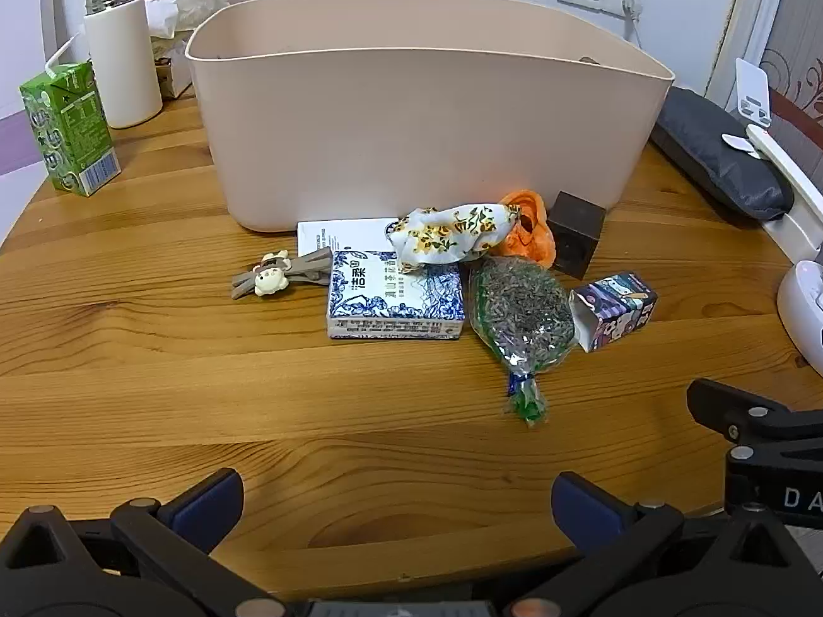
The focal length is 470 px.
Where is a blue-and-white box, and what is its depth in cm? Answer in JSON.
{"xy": [395, 303], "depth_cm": 21.5}
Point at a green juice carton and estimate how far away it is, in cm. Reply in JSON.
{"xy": [70, 130], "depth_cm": 26.2}
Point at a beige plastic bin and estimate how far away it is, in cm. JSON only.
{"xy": [429, 132], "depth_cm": 22.2}
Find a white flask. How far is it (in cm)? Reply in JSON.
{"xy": [124, 60], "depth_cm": 33.2}
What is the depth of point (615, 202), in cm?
29.7
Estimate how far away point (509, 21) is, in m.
0.335
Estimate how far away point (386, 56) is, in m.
0.181
